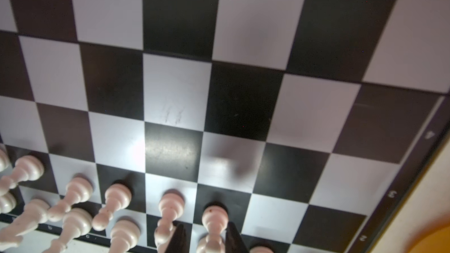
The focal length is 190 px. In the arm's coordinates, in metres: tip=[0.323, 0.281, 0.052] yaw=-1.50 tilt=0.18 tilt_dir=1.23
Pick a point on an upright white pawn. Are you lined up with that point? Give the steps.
Upright white pawn: at (213, 218)
Spot straight below the gripper: (207, 199)
Error right in the image ≈ 0.004 m
Error up in the image ≈ -0.007 m
Image right, in the arm's axes = (cos(yaw), sin(yaw)) = (cos(-1.50), sin(-1.50)) = (0.071, -0.997)
Image up, in the arm's axes = (-sin(yaw), cos(yaw)) = (0.997, 0.071)
Move = error right × image right + error up × image up = 0.004 × (0.071, -0.997) + (-0.007) × (0.997, 0.071) = (-0.007, -0.004) m
Goal = tip + move = (0.323, 0.281) + (-0.007, -0.004) = (0.316, 0.277) m
Length of the move = √((-0.007)² + (-0.004)²) = 0.008 m
Lined up (within 0.02 m)? 0.008 < 0.02, so yes
